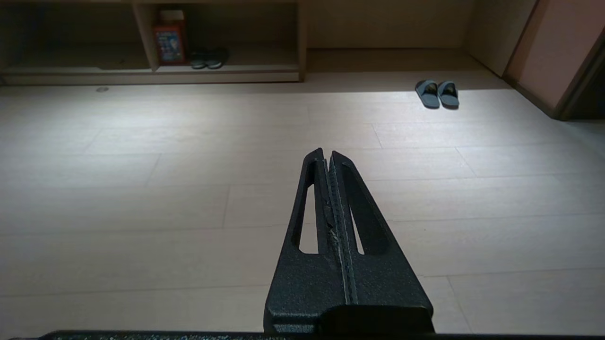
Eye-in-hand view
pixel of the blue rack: not in view
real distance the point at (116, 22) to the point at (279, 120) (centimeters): 137
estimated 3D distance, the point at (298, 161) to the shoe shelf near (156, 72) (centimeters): 105
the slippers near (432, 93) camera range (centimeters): 161
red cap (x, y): not found
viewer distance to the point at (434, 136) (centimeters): 134
